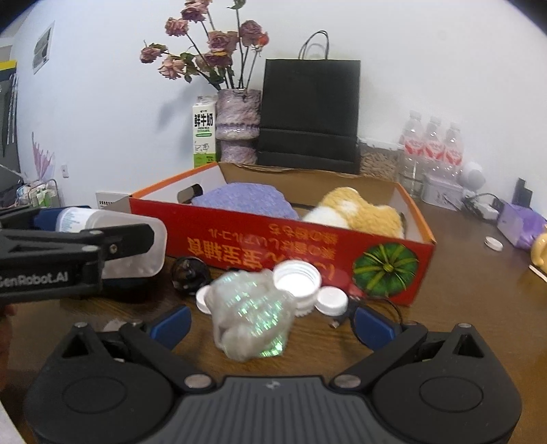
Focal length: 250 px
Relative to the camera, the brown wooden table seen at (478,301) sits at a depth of 23 cm.
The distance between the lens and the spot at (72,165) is 112 cm.
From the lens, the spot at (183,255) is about 28 cm away.
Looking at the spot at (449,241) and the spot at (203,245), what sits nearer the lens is the spot at (203,245).
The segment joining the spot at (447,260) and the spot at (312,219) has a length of 22 cm.
